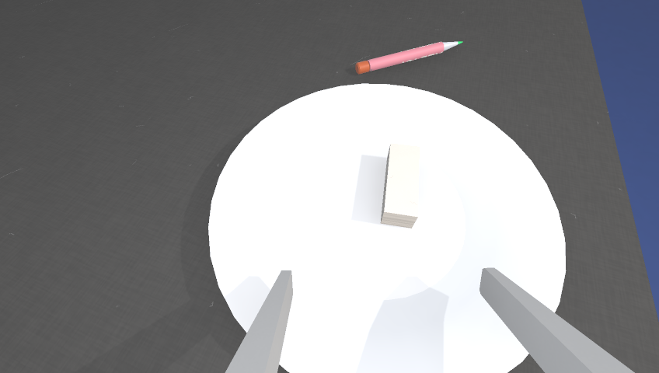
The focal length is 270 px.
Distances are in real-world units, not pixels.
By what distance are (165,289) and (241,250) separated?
0.174 feet

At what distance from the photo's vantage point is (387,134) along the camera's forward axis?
0.208 metres

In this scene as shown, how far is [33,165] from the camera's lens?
0.696 ft

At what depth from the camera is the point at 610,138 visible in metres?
0.206

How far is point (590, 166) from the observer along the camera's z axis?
193 millimetres

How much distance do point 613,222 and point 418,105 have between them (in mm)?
145

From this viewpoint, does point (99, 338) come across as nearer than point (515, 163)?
Yes

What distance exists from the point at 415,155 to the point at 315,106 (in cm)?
8.5

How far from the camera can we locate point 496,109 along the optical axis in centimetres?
22.6

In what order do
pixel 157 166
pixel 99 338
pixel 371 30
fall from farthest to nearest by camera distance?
1. pixel 371 30
2. pixel 157 166
3. pixel 99 338

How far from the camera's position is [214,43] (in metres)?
0.294

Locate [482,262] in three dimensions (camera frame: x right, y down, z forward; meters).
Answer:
(0.086, 0.043, 0.152)

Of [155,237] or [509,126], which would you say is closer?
[155,237]

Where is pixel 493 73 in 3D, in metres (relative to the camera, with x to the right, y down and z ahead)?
(0.153, -0.105, 0.251)

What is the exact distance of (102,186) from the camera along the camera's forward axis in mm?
199

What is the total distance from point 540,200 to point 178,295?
0.717 feet

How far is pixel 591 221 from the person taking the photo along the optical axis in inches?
6.74
